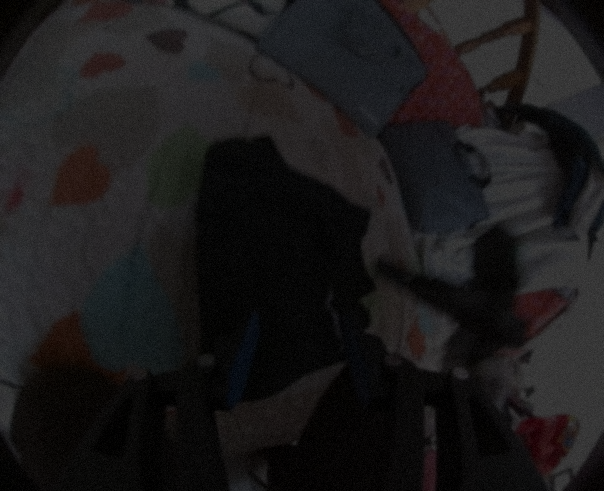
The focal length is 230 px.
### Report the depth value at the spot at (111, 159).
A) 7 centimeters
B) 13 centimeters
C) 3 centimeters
B)

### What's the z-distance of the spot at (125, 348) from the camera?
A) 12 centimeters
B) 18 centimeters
A)

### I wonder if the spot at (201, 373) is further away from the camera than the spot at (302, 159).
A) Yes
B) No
B)

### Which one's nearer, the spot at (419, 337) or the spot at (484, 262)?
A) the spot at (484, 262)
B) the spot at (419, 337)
A)

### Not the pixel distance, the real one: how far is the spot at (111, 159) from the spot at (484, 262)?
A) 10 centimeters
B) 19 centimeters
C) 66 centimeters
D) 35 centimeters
D)

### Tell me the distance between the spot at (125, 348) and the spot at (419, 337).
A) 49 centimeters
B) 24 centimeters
A)

